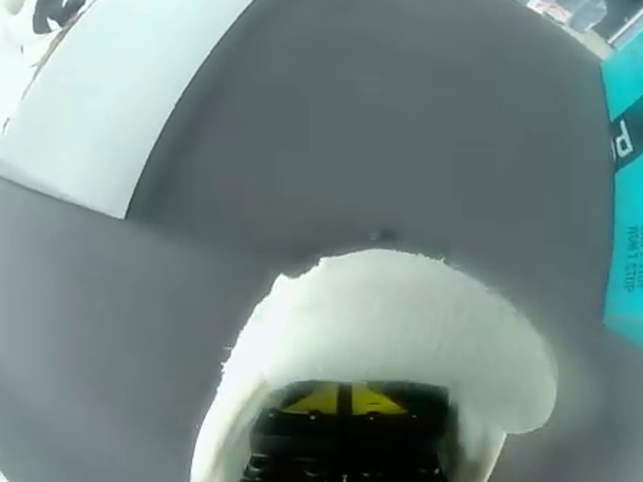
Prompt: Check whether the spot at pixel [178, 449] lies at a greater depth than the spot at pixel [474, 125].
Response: No

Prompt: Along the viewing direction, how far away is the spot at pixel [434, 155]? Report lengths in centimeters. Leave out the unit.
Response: 15.4

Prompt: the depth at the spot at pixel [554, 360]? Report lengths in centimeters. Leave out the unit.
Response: 13.1

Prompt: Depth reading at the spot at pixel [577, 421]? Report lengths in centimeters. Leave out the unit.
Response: 12.2

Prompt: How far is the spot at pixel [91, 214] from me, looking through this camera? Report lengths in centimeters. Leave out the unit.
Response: 15.1

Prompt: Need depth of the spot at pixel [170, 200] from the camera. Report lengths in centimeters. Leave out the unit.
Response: 15.1

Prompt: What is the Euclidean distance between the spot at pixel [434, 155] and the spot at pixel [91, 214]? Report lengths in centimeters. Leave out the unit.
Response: 20.9

